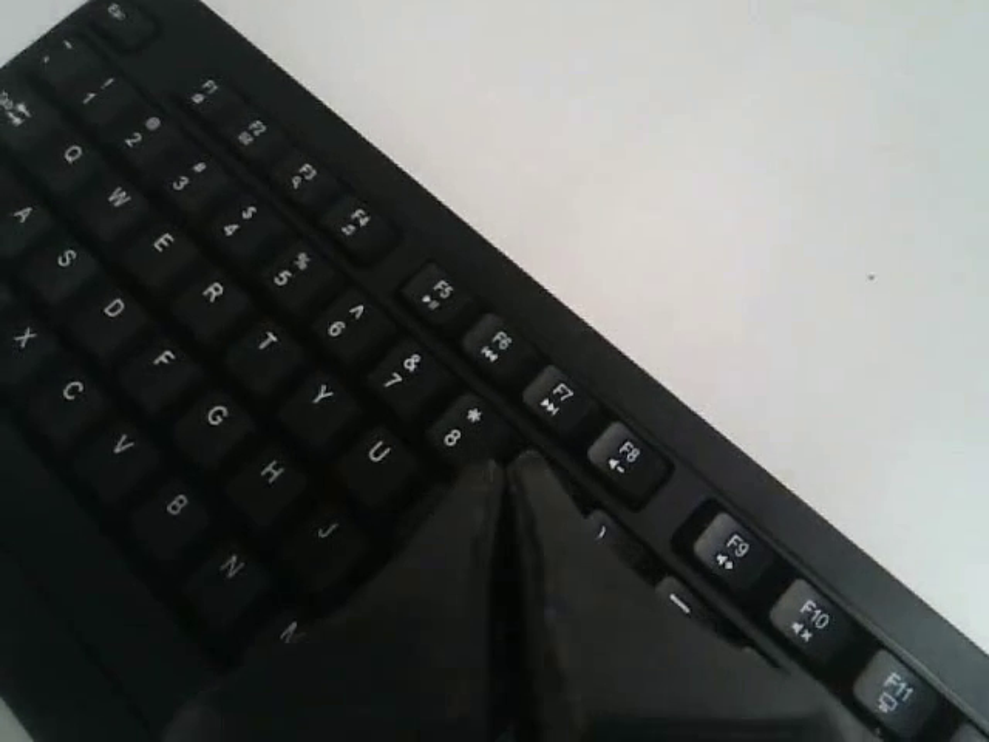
**Should the hand be moved left or right to match up with the keyboard located at (203,311)?**
I'm going with left.

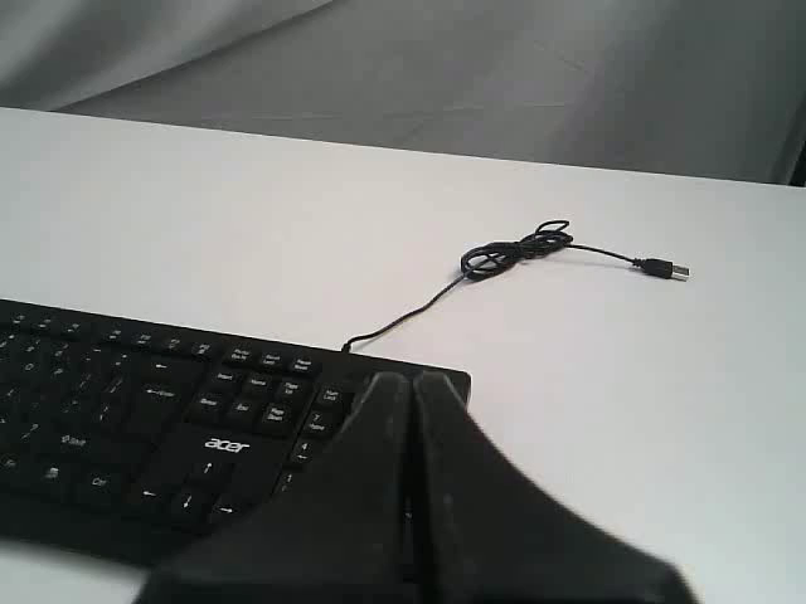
**Should the hand be moved left or right to match up with the keyboard located at (150,402)?**
I'm going with left.

